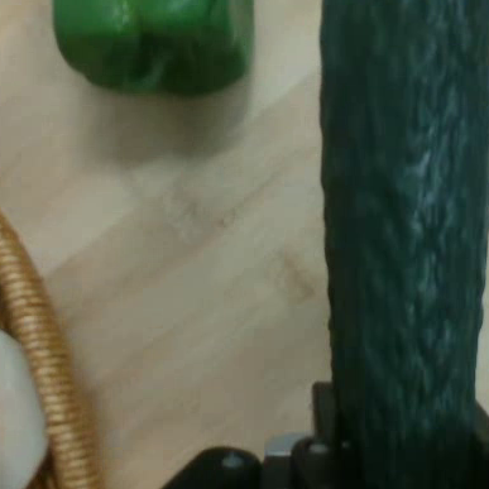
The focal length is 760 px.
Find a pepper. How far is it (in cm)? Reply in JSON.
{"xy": [153, 33], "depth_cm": 25.5}
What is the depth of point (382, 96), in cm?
12.8
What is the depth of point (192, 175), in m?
0.31
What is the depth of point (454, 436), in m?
0.14
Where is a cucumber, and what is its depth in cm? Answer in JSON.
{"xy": [410, 238], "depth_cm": 13.3}
